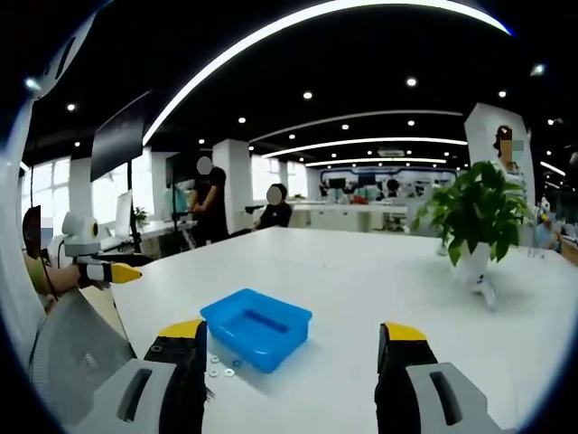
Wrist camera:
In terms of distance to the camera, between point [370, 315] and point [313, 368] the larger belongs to point [370, 315].
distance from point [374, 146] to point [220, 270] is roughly 5542 mm
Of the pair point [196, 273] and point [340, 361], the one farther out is point [196, 273].
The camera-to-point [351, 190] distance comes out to 5009 mm.
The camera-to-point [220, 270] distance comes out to 622 mm.
